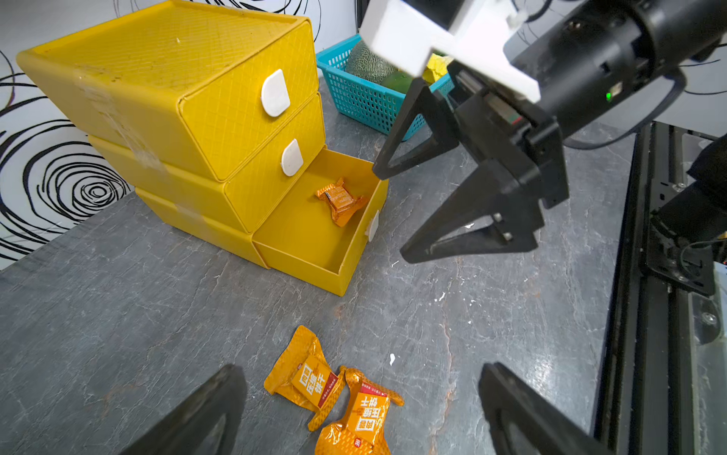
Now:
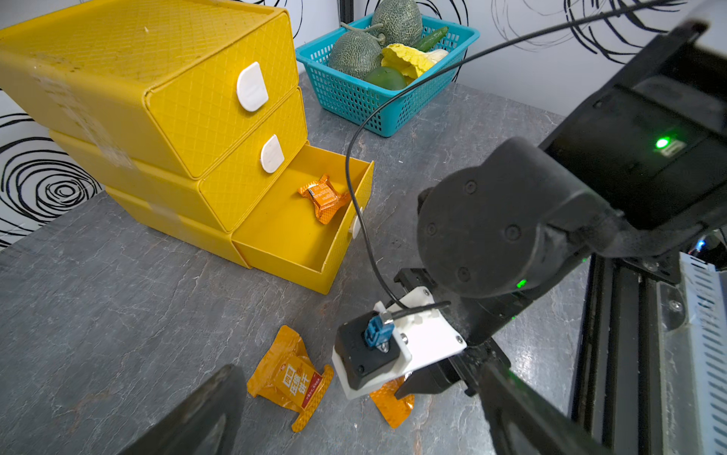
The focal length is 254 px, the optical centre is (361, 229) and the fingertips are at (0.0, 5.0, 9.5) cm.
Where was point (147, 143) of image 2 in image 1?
[177, 148]
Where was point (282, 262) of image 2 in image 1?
[299, 263]
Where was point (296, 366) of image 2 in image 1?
[312, 366]
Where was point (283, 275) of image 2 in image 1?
[300, 276]
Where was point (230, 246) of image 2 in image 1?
[250, 246]
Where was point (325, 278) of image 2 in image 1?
[342, 280]
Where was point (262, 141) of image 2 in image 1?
[283, 145]
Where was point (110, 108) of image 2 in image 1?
[146, 114]
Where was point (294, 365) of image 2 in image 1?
[311, 365]
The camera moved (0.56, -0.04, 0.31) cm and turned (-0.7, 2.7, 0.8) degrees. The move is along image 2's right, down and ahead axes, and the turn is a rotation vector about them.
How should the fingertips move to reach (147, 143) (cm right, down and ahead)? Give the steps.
Same point in image 1: (177, 148)
Lens distortion: small
Corrected for the turn = (177, 148) rotated by (0.7, -2.7, -0.8) degrees = (156, 144)
Shift in x = 156 − 147 = 9 px, too small to triangulate
Depth ≈ 20.1 cm
Right of the camera ≈ -17.0 cm
Down from the camera ≈ -6.4 cm
Offset = (right, down, depth) − fingertips = (-17.0, -6.4, 20.1) − (0.0, 5.0, 9.5) = (-17.0, -11.4, 10.6) cm
Would the fingertips close on that exact spot? no
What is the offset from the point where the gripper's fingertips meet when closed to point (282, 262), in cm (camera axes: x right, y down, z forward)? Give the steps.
Same point in image 1: (299, 263)
Lens distortion: small
Corrected for the turn = (299, 263) rotated by (0.7, -2.7, -0.8) degrees = (287, 261)
Shift in x = 287 − 282 = 5 px, too small to triangulate
Depth ≈ 29.3 cm
Right of the camera ≈ -9.1 cm
Down from the camera ≈ 3.5 cm
Offset = (right, down, depth) − fingertips = (-9.1, 3.5, 29.3) − (0.0, 5.0, 9.5) = (-9.1, -1.5, 19.8) cm
Would the fingertips close on that exact spot? no
